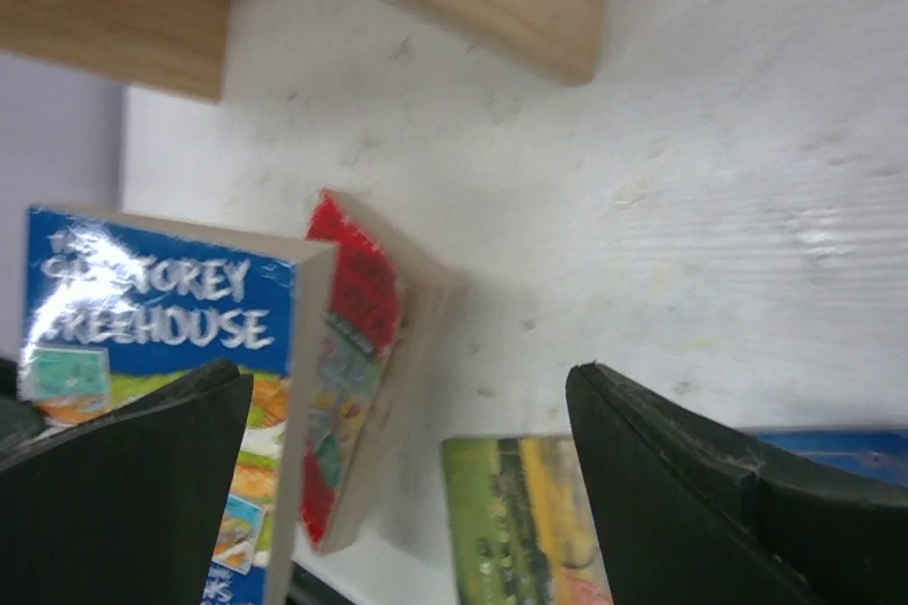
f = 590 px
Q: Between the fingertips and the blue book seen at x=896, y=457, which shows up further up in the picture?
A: the fingertips
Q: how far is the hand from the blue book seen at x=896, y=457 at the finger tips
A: 16.1 centimetres
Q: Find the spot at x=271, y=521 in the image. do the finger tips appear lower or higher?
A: higher
